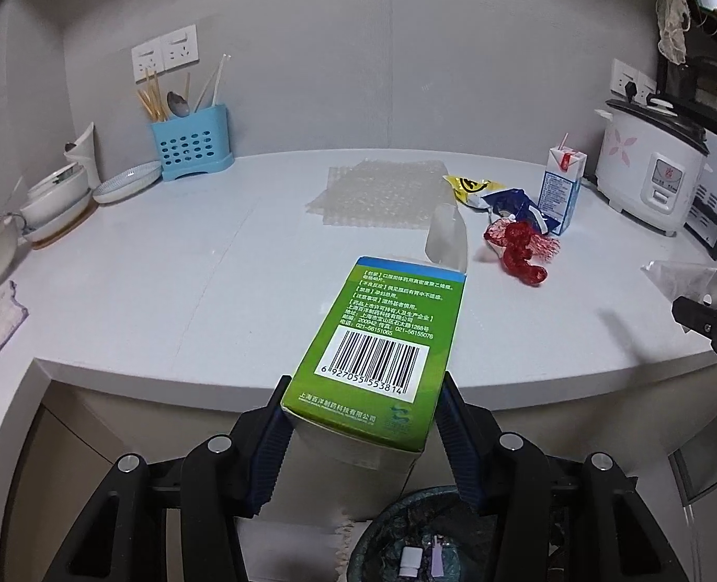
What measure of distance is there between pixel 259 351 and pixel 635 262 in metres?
0.47

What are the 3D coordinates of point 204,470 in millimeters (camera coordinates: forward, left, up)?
(62, 37, -43)

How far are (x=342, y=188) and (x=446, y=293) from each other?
1.131 feet

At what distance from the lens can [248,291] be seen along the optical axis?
10.72 inches

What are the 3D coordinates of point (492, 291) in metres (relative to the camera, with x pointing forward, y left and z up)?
(0.267, -0.119, 0.000)

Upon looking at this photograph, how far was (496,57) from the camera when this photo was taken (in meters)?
0.46

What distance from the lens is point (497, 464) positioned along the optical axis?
0.07 meters

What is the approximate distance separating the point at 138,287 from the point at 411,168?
41.8 centimetres

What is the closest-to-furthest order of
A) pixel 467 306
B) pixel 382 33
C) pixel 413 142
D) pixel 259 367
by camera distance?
pixel 259 367, pixel 467 306, pixel 382 33, pixel 413 142

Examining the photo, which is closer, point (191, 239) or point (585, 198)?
point (191, 239)

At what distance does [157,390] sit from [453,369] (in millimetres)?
224

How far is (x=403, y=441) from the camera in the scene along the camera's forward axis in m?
0.08

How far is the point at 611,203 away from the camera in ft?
1.50

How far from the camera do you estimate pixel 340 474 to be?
35.8cm

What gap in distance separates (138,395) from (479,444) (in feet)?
0.88

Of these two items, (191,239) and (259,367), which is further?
(191,239)

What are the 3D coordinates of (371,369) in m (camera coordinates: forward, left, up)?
(0.100, -0.004, -0.025)

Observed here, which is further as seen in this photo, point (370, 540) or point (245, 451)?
point (370, 540)

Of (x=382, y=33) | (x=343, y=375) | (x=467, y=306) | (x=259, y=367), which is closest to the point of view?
(x=343, y=375)

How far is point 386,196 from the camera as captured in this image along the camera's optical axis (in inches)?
15.96

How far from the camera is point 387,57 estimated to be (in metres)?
0.49

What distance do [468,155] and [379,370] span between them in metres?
0.63

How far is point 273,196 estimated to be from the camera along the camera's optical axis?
432mm
